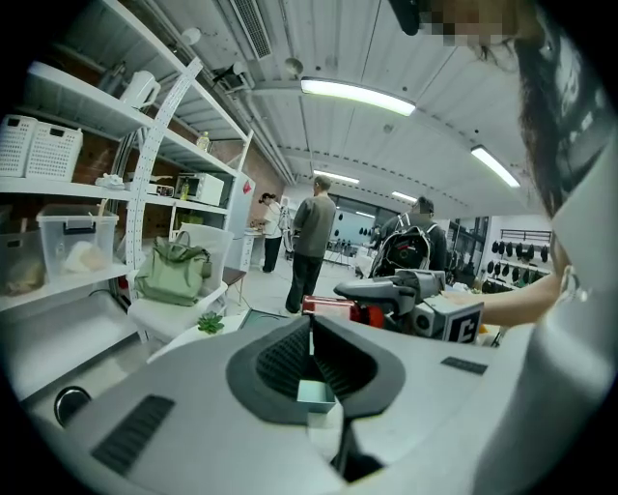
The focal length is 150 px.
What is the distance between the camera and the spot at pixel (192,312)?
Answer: approximately 2.1 feet
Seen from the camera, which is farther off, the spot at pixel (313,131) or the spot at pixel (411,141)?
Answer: the spot at pixel (313,131)
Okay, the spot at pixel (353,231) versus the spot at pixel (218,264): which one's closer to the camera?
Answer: the spot at pixel (218,264)
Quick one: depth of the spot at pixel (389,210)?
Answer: approximately 13.4 feet
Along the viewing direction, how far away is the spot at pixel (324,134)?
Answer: approximately 8.0 feet
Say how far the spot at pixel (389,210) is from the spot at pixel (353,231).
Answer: approximately 4.3 feet
